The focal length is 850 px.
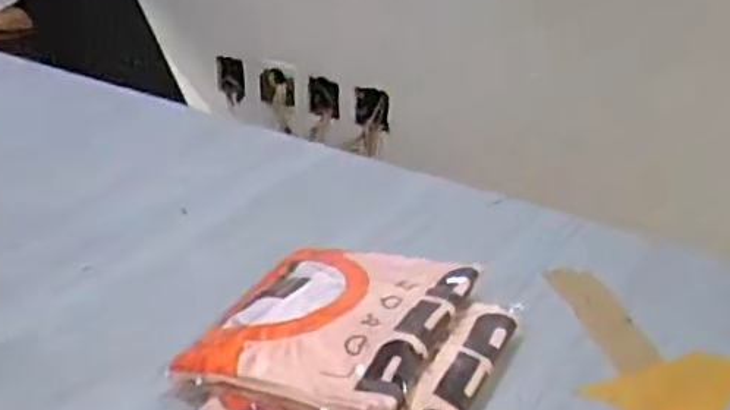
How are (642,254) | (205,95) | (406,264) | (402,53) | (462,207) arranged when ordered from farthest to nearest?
(205,95) > (402,53) > (462,207) > (642,254) > (406,264)

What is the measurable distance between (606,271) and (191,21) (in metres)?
1.50

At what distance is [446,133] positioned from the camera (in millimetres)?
1949

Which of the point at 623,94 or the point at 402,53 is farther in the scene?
the point at 402,53

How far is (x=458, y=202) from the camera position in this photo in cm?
100.4

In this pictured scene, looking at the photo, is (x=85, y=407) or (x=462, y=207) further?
(x=462, y=207)

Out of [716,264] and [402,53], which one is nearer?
[716,264]

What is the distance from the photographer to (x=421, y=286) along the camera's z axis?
2.421 feet

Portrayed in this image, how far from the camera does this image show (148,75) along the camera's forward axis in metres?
2.16

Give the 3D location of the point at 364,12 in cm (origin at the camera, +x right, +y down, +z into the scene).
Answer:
(-0.2, -44.2, 196.3)

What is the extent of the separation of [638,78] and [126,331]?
60.2cm

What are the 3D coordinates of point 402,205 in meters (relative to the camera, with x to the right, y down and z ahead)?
(0.044, 0.001, 1.005)

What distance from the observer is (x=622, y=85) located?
95.2 centimetres

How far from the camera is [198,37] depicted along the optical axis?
2.16 meters

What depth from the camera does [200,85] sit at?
223.5cm

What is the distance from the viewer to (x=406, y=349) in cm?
65.7

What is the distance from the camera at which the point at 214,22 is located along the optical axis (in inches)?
83.97

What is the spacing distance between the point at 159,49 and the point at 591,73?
1.40 m

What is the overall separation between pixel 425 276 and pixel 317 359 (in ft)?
0.52

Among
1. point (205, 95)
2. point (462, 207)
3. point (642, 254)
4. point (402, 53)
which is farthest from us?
point (205, 95)

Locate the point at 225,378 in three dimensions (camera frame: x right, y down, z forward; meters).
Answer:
(-0.105, 0.130, 0.632)

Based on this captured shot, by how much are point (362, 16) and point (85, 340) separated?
1385 millimetres

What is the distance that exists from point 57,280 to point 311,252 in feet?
0.83
